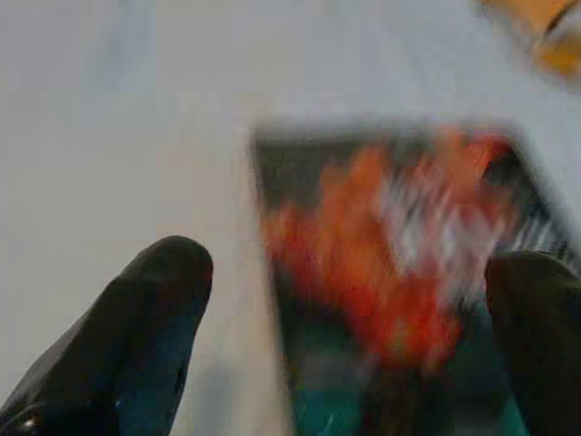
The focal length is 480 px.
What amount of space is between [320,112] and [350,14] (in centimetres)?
13.0

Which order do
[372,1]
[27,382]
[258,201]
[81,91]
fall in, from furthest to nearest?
1. [372,1]
2. [81,91]
3. [258,201]
4. [27,382]

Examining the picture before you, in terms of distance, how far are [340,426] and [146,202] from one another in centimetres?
13.6

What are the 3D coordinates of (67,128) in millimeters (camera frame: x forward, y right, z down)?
(263, -121, -48)

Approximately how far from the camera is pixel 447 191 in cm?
23.5

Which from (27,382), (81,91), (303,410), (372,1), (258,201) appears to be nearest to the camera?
(27,382)

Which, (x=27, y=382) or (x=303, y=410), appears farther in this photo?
(x=303, y=410)

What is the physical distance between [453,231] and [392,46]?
0.18m

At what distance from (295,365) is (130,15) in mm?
285

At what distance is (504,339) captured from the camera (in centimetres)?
9.1

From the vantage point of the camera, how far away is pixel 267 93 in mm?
294

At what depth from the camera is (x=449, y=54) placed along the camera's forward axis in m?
0.34

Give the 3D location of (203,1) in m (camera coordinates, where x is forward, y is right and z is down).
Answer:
(0.365, -0.066, -0.165)

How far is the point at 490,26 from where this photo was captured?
363mm

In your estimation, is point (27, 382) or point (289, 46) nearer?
point (27, 382)

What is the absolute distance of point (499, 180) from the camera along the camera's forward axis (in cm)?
24.4

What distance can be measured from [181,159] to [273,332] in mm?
112

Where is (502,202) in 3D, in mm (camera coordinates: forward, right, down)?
(233, 106, -8)

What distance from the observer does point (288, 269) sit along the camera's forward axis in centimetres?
20.3

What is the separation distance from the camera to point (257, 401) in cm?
17.3

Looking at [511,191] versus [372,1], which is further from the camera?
[372,1]

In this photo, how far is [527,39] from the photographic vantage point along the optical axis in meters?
0.35

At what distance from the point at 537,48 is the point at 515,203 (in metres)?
0.17
